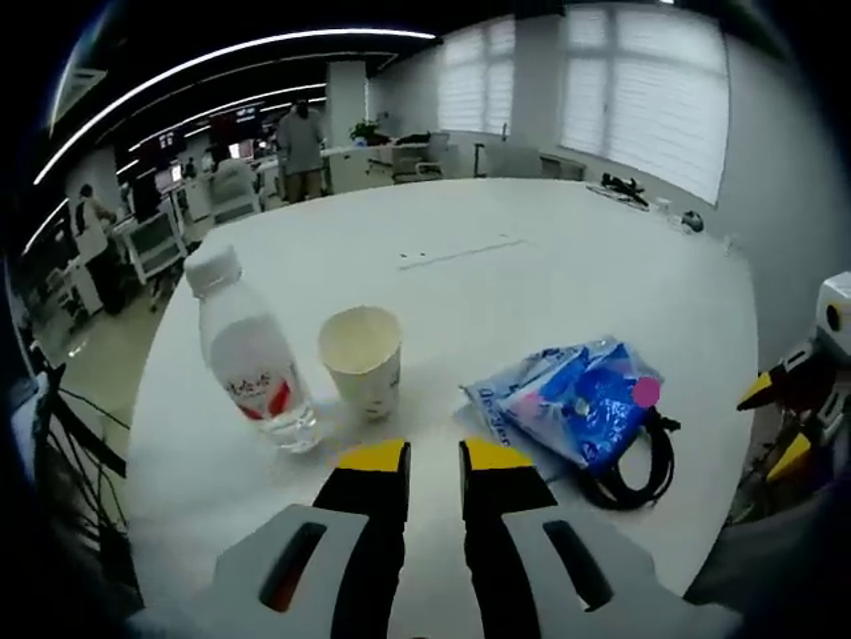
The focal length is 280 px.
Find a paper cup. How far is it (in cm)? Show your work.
Position in the image: (359, 338)
Edge pixels: (360, 306), (360, 414)
Span in pixels = 414 − 306 = 108 px
Physical span ≈ 9.2 cm
Distance from the camera = focal length × physical span / span in pixels = 280 × 9.2 / 108 = 23.9 cm
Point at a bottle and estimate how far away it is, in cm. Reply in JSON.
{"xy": [249, 358], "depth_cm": 13.6}
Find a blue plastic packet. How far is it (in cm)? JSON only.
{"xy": [565, 396], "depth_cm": 19.5}
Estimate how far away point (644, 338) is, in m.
0.328
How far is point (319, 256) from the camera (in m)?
0.493
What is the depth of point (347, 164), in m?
2.639
